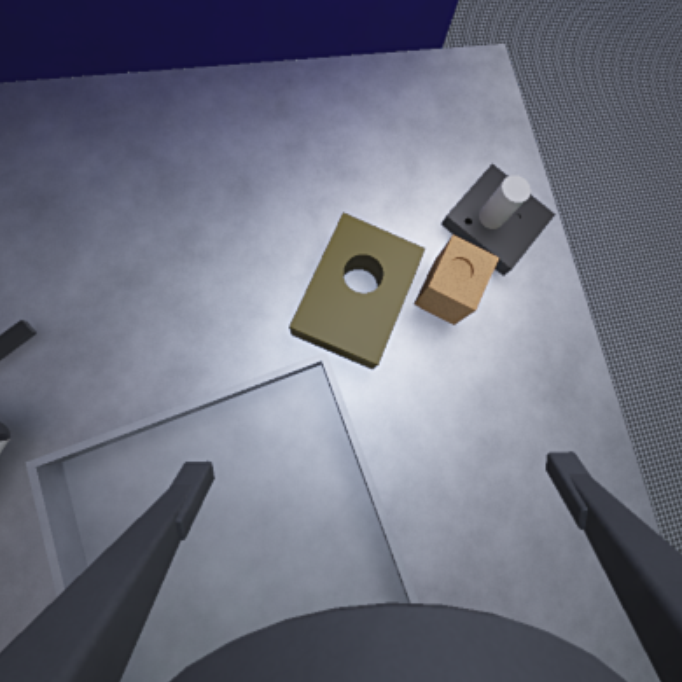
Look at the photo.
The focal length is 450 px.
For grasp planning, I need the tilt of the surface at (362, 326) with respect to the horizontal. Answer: 0°.
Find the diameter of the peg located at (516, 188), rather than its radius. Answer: 3.1 centimetres.
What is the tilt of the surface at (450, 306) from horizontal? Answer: 89°.
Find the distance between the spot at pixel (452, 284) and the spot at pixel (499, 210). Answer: 10.6 centimetres.
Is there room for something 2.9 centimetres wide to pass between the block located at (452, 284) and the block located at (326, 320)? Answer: No.
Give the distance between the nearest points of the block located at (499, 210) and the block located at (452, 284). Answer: 2.7 centimetres.
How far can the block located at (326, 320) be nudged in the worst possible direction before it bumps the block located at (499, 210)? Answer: 6.0 centimetres.
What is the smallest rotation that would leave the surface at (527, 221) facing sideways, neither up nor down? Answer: 89°.
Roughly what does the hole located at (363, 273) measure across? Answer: 4.2 centimetres.
